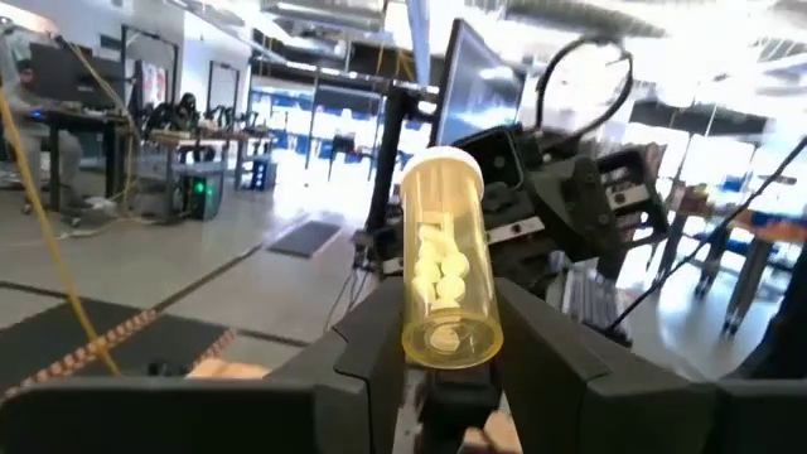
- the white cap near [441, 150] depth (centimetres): 12.1
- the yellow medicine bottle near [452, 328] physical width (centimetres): 2.1
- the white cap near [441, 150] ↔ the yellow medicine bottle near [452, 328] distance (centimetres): 5.5
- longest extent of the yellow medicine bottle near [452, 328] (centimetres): 6.1
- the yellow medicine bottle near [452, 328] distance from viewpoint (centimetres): 9.0
